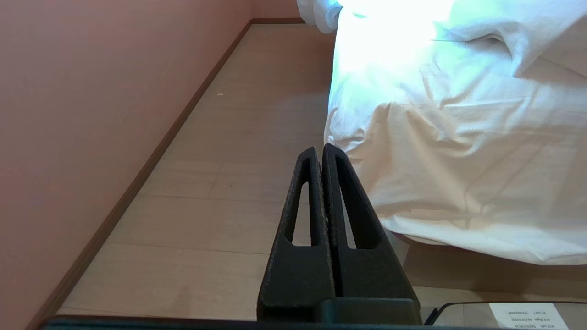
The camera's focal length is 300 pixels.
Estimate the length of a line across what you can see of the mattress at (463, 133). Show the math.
Real size ≈ 32.9 cm
Opposite edges: (450, 244), (474, 40)
Size in the image = √((474 - 450)² + (244 - 40)²) = 205 px
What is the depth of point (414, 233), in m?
0.516
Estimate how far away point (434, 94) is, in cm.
42.2
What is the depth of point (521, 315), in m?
0.487
